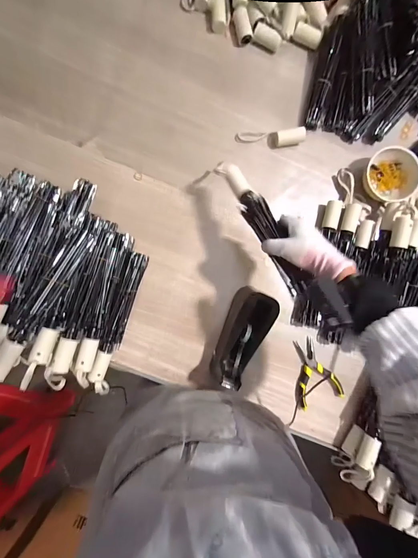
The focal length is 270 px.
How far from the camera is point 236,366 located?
52.4 centimetres

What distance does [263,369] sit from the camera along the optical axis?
0.622 meters

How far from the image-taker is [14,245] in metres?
0.447

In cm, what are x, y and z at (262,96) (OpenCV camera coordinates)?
(12.5, -42.9, 63.9)

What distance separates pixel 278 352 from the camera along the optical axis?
24.60 inches

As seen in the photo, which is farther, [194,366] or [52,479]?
[52,479]

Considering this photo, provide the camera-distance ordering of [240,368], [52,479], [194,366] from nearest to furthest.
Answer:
[240,368]
[194,366]
[52,479]

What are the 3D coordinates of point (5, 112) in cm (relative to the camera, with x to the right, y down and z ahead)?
(-43.9, -35.9, 58.6)

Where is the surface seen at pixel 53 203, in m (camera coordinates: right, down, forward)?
(-0.274, -0.134, 0.482)

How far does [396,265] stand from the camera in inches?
21.24

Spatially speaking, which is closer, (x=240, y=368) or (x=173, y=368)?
(x=240, y=368)

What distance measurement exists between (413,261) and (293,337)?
301 mm

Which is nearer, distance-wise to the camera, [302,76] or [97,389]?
[97,389]

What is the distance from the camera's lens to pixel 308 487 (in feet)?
1.088

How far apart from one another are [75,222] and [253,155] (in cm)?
40.2

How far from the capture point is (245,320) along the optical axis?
1.730 ft

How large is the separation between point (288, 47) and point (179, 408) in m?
0.776

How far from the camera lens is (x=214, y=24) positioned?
1.982ft

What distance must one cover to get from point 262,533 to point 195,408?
0.770ft

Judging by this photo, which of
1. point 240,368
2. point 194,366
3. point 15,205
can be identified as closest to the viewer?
point 15,205

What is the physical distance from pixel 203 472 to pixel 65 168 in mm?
592

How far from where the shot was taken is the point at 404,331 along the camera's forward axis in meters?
0.304

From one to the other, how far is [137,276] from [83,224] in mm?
143
